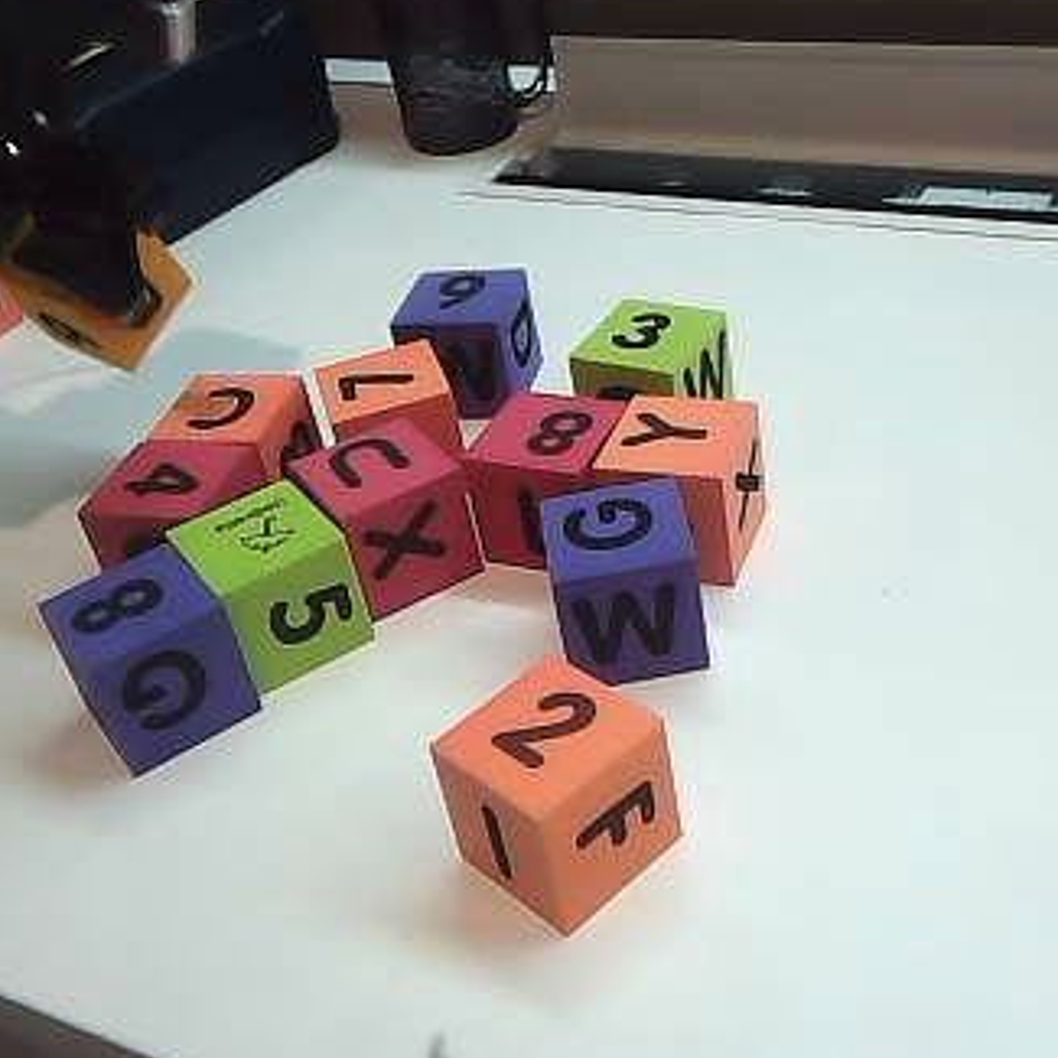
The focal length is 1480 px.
[request] How much jaw opening does the scattered blocks require?
a) 22.7 centimetres
b) 4.9 centimetres
c) 10.5 centimetres
d) 48.8 centimetres
[reply] b) 4.9 centimetres
[request] Can you tell me which is farther away, the lime green block seen at [652, 353] or the orange block seen at [558, 792]?
a) the lime green block
b) the orange block
[reply] a) the lime green block
[request] Tell me how far into the scene the scattered blocks sits, measured from the camera.
a) 86.3 centimetres
b) 134.4 centimetres
c) 55.3 centimetres
d) 35.5 centimetres
[reply] c) 55.3 centimetres
